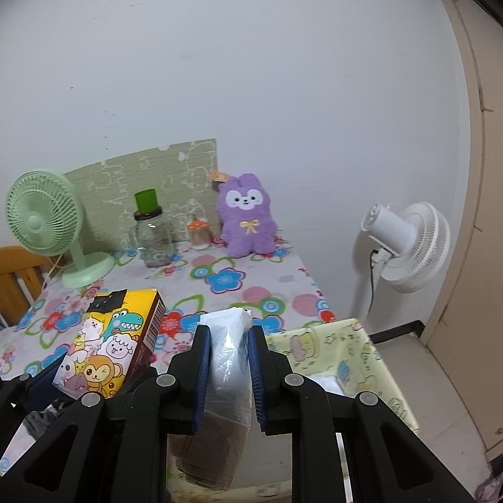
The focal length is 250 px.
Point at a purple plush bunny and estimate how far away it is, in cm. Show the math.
Location: (248, 230)
Edge pixels: (221, 219), (269, 211)
Size in the image = √((269 - 221)² + (219 - 211)²) = 49 px
Real size ≈ 12.0 cm
Depth = focal length × real size / size in the image = 250 × 12.0 / 49 = 61.2 cm
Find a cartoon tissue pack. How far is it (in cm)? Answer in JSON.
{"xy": [114, 344], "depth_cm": 11.4}
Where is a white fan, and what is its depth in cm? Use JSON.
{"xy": [413, 240], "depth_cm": 53.5}
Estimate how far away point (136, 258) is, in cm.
65.1
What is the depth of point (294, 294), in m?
0.45
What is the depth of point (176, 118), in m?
0.54
